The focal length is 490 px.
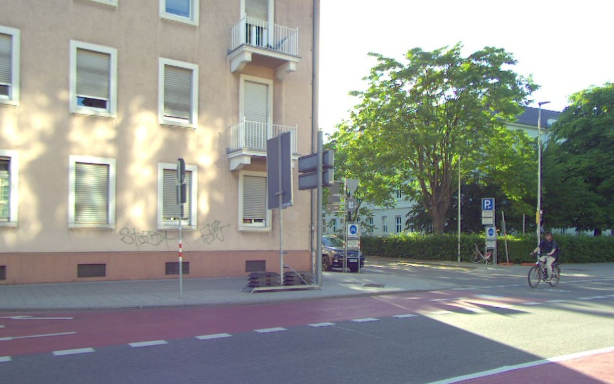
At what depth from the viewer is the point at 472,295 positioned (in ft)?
39.5

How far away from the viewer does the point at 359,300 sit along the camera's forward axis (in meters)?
11.0

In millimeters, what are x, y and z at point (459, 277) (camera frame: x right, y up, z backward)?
(5437, -2973, -18042)

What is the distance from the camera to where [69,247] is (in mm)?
14077

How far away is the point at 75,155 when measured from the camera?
47.2 feet

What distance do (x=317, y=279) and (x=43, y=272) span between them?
8.25 m

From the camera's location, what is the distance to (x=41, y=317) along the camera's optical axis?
7.96 metres

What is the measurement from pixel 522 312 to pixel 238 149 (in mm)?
10273

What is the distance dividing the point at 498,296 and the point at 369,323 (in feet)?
17.9

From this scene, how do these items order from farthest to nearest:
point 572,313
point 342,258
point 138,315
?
point 342,258 > point 572,313 > point 138,315

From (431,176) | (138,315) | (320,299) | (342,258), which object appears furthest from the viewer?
(431,176)

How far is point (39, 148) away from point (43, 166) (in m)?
0.51

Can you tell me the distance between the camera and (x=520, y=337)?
22.8 ft

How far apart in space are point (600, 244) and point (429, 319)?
94.7 ft

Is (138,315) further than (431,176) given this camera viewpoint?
No

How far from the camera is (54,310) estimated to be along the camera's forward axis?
8679 mm

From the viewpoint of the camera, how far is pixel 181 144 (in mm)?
16482

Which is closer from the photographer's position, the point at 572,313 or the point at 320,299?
the point at 572,313

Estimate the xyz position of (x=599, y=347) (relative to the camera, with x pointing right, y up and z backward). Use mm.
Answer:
(3664, -1887, -6426)

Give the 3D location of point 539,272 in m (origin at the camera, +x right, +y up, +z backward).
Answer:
(7.33, -2.51, -16.18)

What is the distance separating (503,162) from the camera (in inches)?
1212

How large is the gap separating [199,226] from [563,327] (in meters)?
11.7
